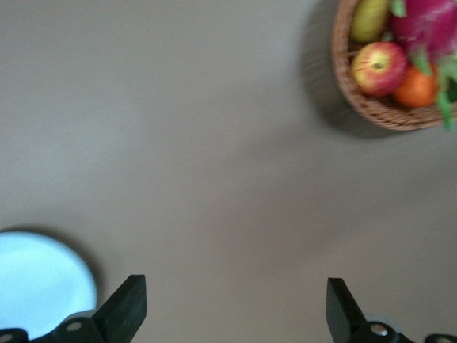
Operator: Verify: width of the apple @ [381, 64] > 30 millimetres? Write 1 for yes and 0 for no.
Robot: 1
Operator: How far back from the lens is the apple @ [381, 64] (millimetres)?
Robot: 408 millimetres
